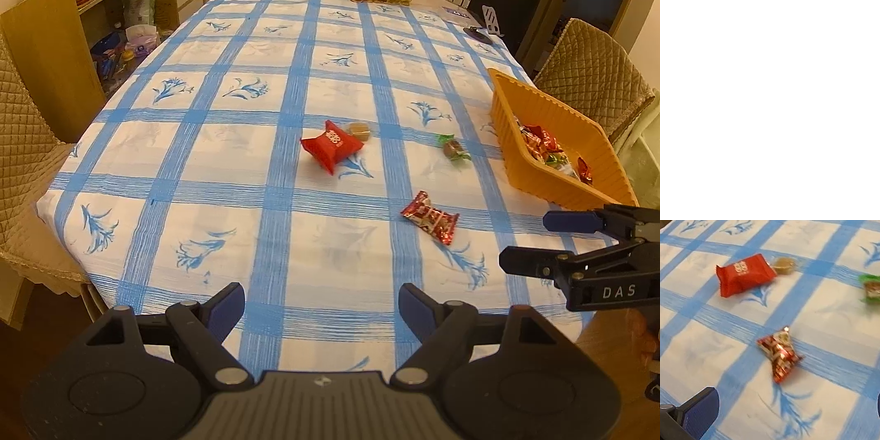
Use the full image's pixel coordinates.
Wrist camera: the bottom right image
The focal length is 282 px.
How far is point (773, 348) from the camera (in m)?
0.254
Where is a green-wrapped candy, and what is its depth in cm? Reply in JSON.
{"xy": [874, 288], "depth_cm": 28.0}
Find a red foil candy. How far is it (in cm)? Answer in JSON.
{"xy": [780, 352], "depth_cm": 24.8}
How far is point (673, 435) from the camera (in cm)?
7.1
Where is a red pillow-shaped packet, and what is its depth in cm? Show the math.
Position in the image: (745, 279)
Opposite edges: (719, 282), (771, 267)
Apparent size = sqrt((771 - 719)^2 + (282 - 267)^2) = 54 px
Real size: about 6.5 cm
Distance = focal length * real size / apparent size = 282 * 6.5 / 54 = 33.9 cm
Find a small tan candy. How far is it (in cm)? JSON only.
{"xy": [784, 265], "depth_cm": 33.7}
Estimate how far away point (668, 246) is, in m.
0.460
